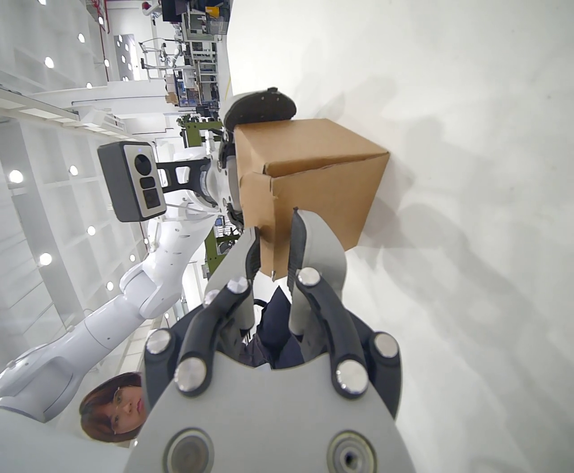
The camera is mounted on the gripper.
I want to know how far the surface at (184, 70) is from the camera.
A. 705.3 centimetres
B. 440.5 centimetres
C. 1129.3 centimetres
B. 440.5 centimetres
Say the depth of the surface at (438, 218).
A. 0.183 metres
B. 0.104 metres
B. 0.104 metres
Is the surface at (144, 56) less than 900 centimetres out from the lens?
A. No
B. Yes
B. Yes
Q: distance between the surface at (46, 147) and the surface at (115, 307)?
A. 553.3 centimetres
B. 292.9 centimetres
A. 553.3 centimetres
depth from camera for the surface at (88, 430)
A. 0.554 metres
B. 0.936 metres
A. 0.554 metres
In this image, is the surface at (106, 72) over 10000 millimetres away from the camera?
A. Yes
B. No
B. No
